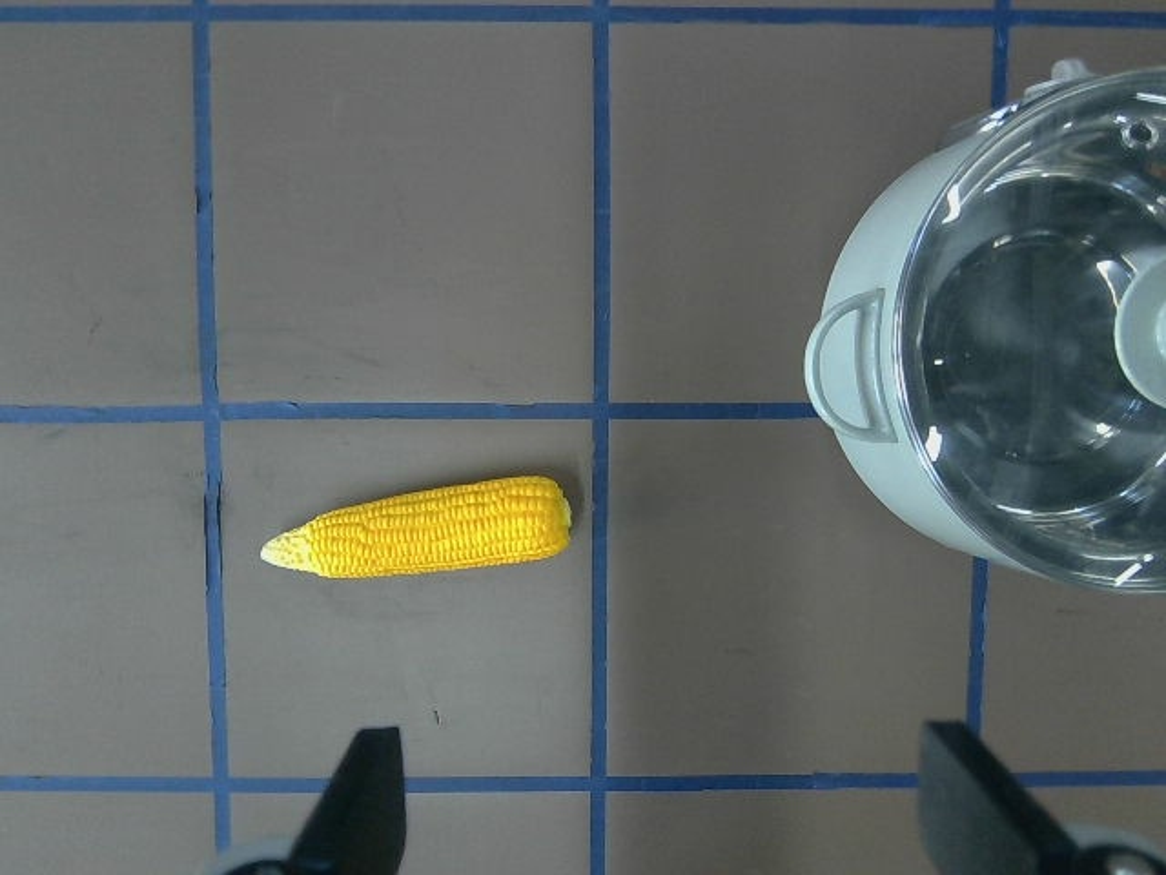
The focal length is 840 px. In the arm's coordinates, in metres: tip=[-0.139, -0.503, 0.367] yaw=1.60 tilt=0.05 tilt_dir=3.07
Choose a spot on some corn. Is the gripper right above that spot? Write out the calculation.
Corn: pixel (503, 520)
Spot straight below the gripper: (605, 499)
Error right in the picture ≈ -0.059 m
Error up in the picture ≈ -0.005 m
Picture right, in the arm's axes = (cos(yaw), sin(yaw)) = (cos(1.60), sin(1.60)) = (-0.029, 1.000)
Picture up, in the arm's axes = (-sin(yaw), cos(yaw)) = (-1.000, -0.029)
Move = error right · picture right + error up · picture up = -0.059 · (-0.029, 1.000) + (-0.005) · (-1.000, -0.029) = (0.007, -0.059) m
New position = tip + move = (-0.139, -0.503) + (0.007, -0.059) = (-0.132, -0.562) m
Length of the move = √(0.007² + (-0.059)²) = 0.059 m
Lined up (within 0.02 m)? 0.059 ≥ 0.02, so no
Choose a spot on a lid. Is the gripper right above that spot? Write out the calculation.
Lid: pixel (1030, 318)
Spot straight below the gripper: (605, 499)
Error right in the picture ≈ 0.239 m
Error up in the picture ≈ 0.107 m
Picture right, in the arm's axes = (cos(yaw), sin(yaw)) = (cos(1.60), sin(1.60)) = (-0.029, 1.000)
Picture up, in the arm's axes = (-sin(yaw), cos(yaw)) = (-1.000, -0.029)
Move = error right · picture right + error up · picture up = 0.239 · (-0.029, 1.000) + 0.107 · (-1.000, -0.029) = (-0.114, 0.236) m
New position = tip + move = (-0.139, -0.503) + (-0.114, 0.236) = (-0.253, -0.267) m
Length of the move = √((-0.114)² + 0.236²) = 0.262 m
Lined up (within 0.02 m)? 0.262 ≥ 0.02, so no
